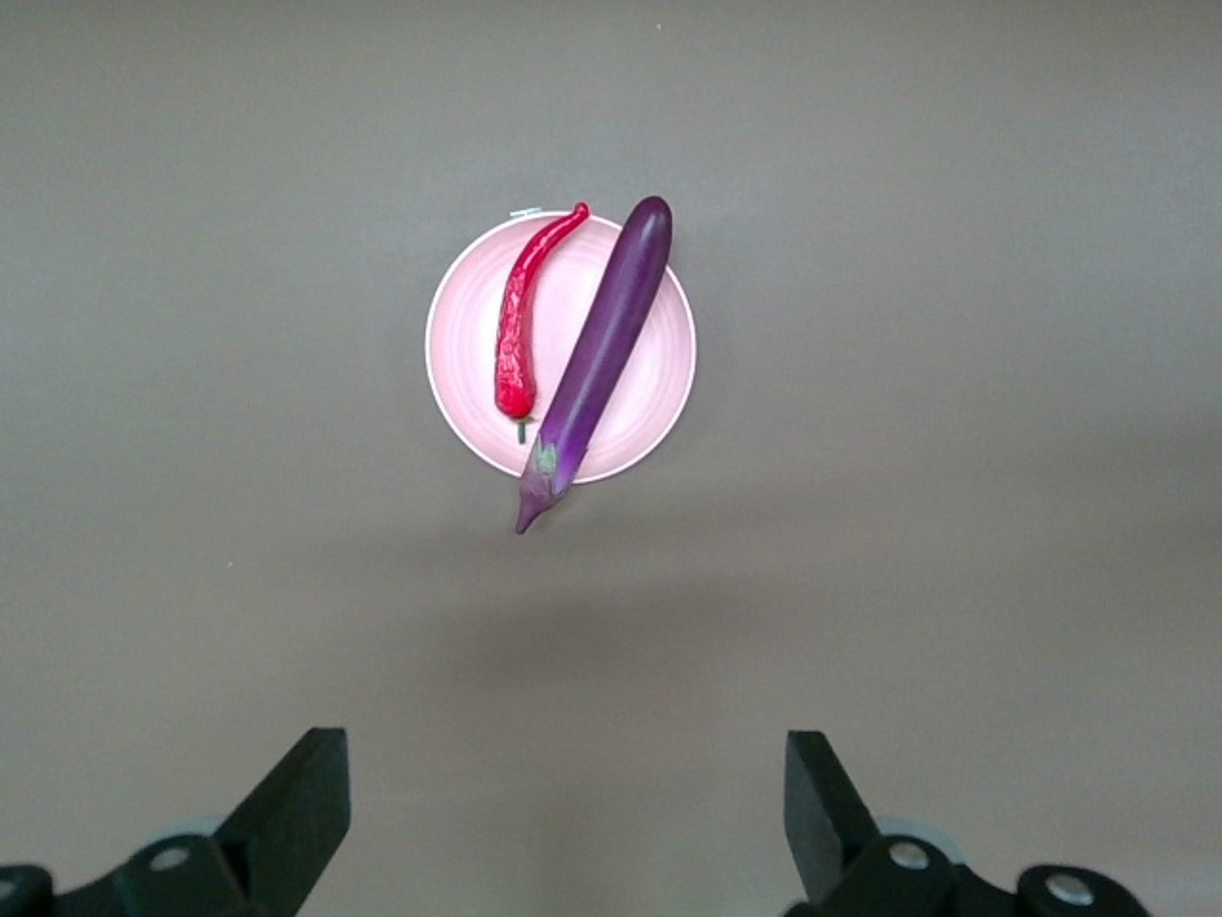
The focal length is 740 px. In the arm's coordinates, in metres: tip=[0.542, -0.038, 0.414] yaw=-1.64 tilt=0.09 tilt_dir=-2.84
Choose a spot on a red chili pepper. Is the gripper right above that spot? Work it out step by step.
Red chili pepper: at (516, 367)
Going straight down, the gripper lands at: (585, 456)
Gap right in the picture ≈ -0.048 m
Gap up in the picture ≈ 0.069 m
Picture right, in the arm's axes = (cos(yaw), sin(yaw)) = (cos(-1.64), sin(-1.64)) = (-0.069, -0.998)
Picture up, in the arm's axes = (-sin(yaw), cos(yaw)) = (0.998, -0.069)
Move = gap right * picture right + gap up * picture up = -0.048 * (-0.069, -0.998) + 0.069 * (0.998, -0.069) = (0.072, 0.043) m
New position = tip + move = (0.542, -0.038) + (0.072, 0.043) = (0.614, 0.005) m
Distance to move = sqrt(0.072^2 + 0.043^2) = 0.084 m
Lined up (within 0.02 m)? 0.084 >= 0.02, so no
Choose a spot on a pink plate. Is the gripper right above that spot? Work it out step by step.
Pink plate: at (461, 335)
Going straight down, the gripper lands at: (585, 456)
Gap right in the picture ≈ -0.090 m
Gap up in the picture ≈ 0.093 m
Picture right, in the arm's axes = (cos(yaw), sin(yaw)) = (cos(-1.64), sin(-1.64)) = (-0.069, -0.998)
Picture up, in the arm's axes = (-sin(yaw), cos(yaw)) = (0.998, -0.069)
Move = gap right * picture right + gap up * picture up = -0.090 * (-0.069, -0.998) + 0.093 * (0.998, -0.069) = (0.099, 0.083) m
New position = tip + move = (0.542, -0.038) + (0.099, 0.083) = (0.641, 0.045) m
Distance to move = sqrt(0.099^2 + 0.083^2) = 0.129 m
Lined up (within 0.02 m)? 0.129 >= 0.02, so no
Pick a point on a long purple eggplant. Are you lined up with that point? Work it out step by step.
Long purple eggplant: at (638, 258)
Going straight down, the gripper lands at: (585, 456)
Gap right in the picture ≈ 0.039 m
Gap up in the picture ≈ 0.141 m
Picture right, in the arm's axes = (cos(yaw), sin(yaw)) = (cos(-1.64), sin(-1.64)) = (-0.069, -0.998)
Picture up, in the arm's axes = (-sin(yaw), cos(yaw)) = (0.998, -0.069)
Move = gap right * picture right + gap up * picture up = 0.039 * (-0.069, -0.998) + 0.141 * (0.998, -0.069) = (0.138, -0.049) m
New position = tip + move = (0.542, -0.038) + (0.138, -0.049) = (0.680, -0.087) m
Distance to move = sqrt(0.138^2 + (-0.049)^2) = 0.146 m
Lined up (within 0.02 m)? 0.146 >= 0.02, so no
